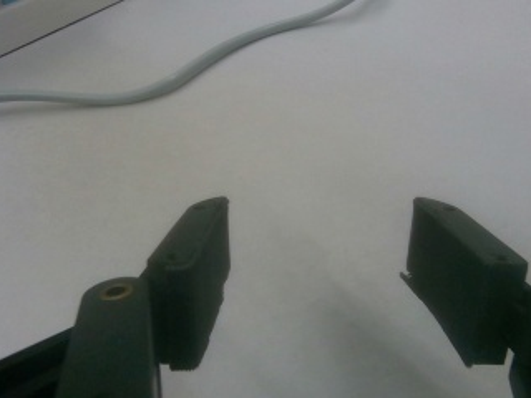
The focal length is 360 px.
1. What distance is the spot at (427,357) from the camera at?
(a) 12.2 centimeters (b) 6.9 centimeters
a
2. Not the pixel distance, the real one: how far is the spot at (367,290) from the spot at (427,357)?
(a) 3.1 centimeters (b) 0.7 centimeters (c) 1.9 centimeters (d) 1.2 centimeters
a
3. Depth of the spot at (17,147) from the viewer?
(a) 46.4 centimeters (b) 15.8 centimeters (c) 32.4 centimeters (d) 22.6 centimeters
d
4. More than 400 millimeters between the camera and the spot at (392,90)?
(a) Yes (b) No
b
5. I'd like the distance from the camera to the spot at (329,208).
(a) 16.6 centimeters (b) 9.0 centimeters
a
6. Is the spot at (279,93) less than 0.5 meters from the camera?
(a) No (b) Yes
b
